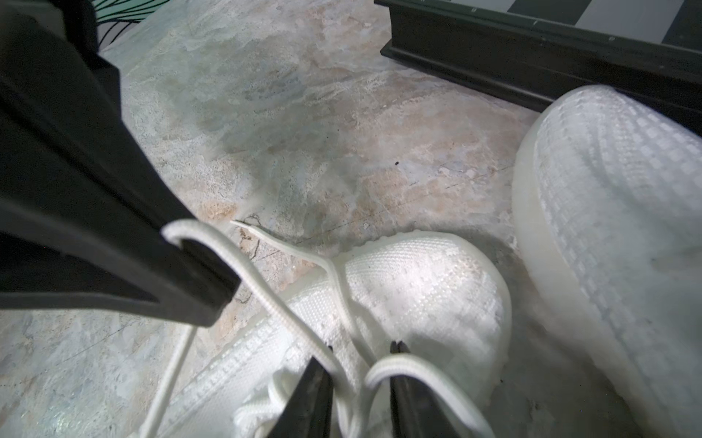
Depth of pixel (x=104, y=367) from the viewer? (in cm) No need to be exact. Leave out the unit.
16
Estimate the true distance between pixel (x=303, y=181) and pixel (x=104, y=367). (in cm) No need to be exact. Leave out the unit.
17
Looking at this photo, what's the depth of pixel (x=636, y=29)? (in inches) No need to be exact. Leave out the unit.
5
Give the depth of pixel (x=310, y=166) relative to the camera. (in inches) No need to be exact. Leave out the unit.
7
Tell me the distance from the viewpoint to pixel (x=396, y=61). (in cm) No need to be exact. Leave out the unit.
22
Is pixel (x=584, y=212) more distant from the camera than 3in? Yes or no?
yes
